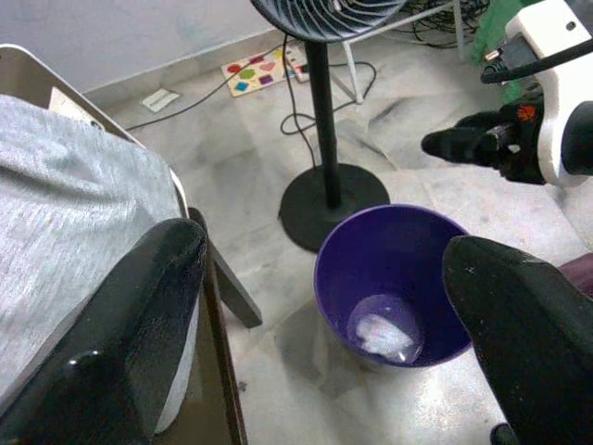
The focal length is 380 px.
The Euclidean distance from the surface at (296, 307) to the surface at (245, 139) measures twenty-three inches.
The Euclidean distance from the surface at (278, 127) to the surface at (518, 227) measures twenty-nine inches.
The Euclidean distance from the surface at (313, 331) to the surface at (390, 415) measures nine inches.
Along the camera's viewing axis, the surface at (313, 331) is thirty-four inches out.
The difference in camera distance, the surface at (296, 307) minus the surface at (390, 415), is five inches.
From the viewpoint of this photo, the surface at (518, 227) is thirty-seven inches away.
Between the surface at (321, 185) and the surface at (245, 139), the one that comes first in depth is the surface at (321, 185).
The surface at (278, 127) sits forty-eight inches from the camera.
